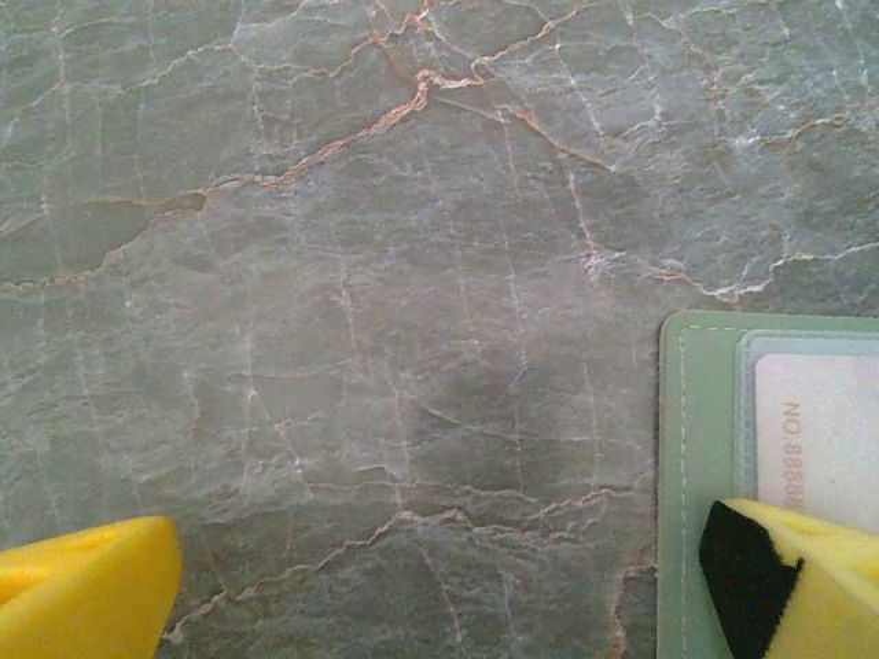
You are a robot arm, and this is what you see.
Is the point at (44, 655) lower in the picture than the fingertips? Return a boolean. True
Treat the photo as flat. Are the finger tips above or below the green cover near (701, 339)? Below
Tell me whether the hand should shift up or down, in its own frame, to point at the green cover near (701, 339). Up
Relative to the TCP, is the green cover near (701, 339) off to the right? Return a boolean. True
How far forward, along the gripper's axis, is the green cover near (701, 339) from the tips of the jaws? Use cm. 2.4 cm
